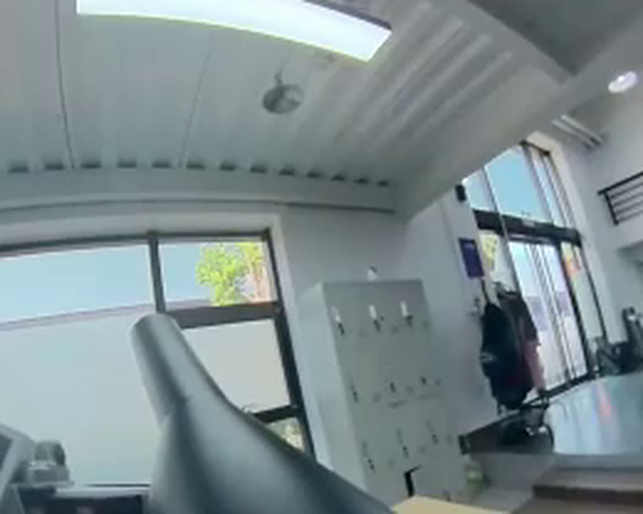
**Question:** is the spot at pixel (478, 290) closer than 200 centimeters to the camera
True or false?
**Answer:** false

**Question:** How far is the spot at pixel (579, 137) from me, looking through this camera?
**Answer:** 515 centimeters

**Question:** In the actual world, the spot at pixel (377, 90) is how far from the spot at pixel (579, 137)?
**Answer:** 473 centimeters

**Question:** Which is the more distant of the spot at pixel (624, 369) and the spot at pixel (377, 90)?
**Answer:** the spot at pixel (624, 369)

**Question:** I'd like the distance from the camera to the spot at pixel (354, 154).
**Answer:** 293 centimeters

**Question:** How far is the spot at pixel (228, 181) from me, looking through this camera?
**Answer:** 280 centimeters

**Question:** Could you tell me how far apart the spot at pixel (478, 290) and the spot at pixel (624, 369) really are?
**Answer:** 276 centimeters

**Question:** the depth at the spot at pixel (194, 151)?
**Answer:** 253 centimeters

